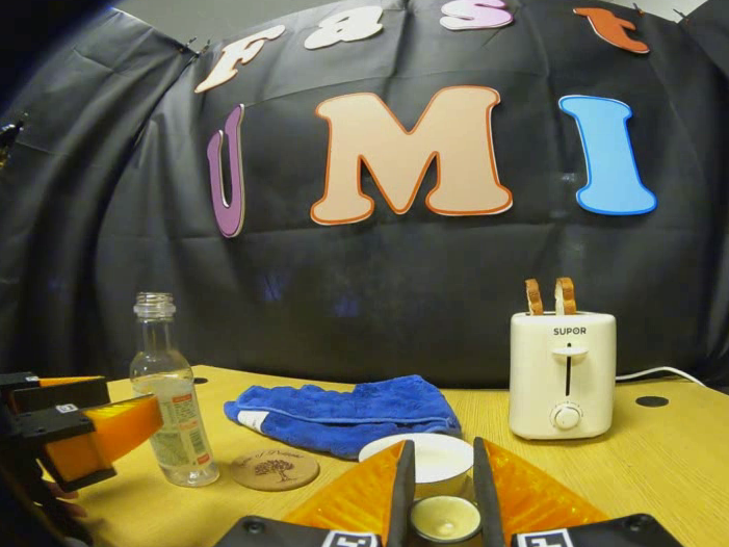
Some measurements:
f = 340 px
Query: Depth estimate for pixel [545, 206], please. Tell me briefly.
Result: Measured from the camera, pixel [545, 206] is 50.9 cm away.
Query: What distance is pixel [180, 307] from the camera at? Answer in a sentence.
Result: The distance between the camera and pixel [180, 307] comes out to 74.6 cm.
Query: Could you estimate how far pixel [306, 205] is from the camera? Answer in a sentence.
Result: The estimated depth of pixel [306, 205] from the camera is 65.0 cm.
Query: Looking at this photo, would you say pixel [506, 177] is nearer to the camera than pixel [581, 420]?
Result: No
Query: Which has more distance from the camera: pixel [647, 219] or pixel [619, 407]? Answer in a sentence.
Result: Depth comparison of pixel [619, 407] and pixel [647, 219]: the farther is pixel [647, 219].
